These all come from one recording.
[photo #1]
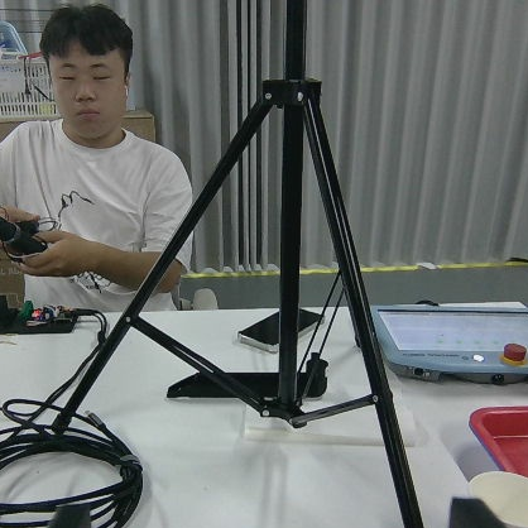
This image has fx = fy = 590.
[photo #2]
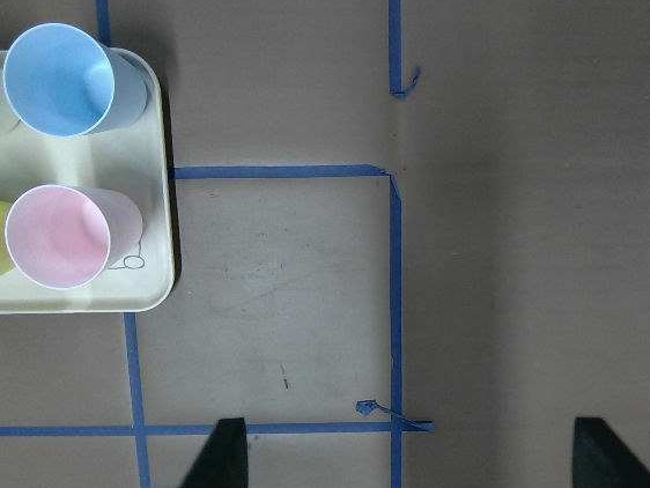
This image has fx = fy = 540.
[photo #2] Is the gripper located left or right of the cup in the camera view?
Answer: Right
